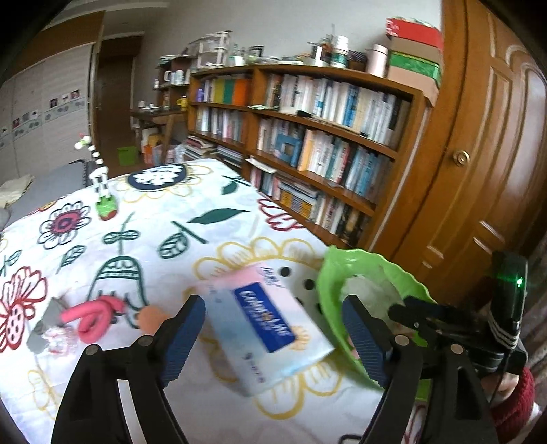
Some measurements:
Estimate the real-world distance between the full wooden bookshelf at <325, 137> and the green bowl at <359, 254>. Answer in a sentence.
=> The direct distance between the full wooden bookshelf at <325, 137> and the green bowl at <359, 254> works out to 746 mm.
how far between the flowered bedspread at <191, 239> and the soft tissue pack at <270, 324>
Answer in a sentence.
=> The 3D distance between the flowered bedspread at <191, 239> and the soft tissue pack at <270, 324> comes to 195 mm.
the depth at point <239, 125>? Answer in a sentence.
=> In camera coordinates, point <239, 125> has a depth of 1183 mm.
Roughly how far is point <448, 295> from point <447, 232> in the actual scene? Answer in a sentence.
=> Point <448, 295> and point <447, 232> are 360 mm apart.
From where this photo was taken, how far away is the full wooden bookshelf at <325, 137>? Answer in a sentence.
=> Seen from the camera, the full wooden bookshelf at <325, 137> lies at a depth of 846 mm.
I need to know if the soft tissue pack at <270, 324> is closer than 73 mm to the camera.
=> No
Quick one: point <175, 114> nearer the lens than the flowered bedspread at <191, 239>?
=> No
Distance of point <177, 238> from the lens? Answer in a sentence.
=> Looking through the camera, point <177, 238> is about 303 mm away.
